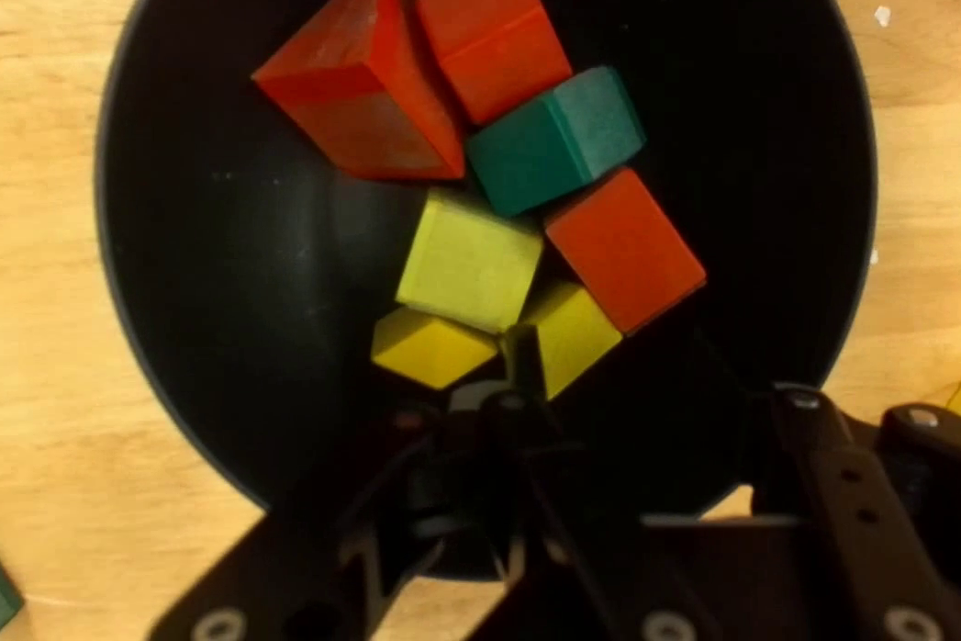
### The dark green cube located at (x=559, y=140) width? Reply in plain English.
The dark green cube located at (x=559, y=140) is roughly 2.4 centimetres across.

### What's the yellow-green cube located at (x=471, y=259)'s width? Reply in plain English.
The real width of the yellow-green cube located at (x=471, y=259) is roughly 3.3 centimetres.

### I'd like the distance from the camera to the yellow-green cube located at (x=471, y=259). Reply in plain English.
Seen from the camera, the yellow-green cube located at (x=471, y=259) lies at a depth of 17.9 centimetres.

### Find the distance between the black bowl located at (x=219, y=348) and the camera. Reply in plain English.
The black bowl located at (x=219, y=348) appears at a camera distance of 16.1 centimetres.

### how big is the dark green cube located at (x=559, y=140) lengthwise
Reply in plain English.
Judging from the image, the dark green cube located at (x=559, y=140) is about 4.3 centimetres long.

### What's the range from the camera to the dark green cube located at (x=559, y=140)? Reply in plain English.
The camera sees the dark green cube located at (x=559, y=140) at a depth of 16.1 centimetres.

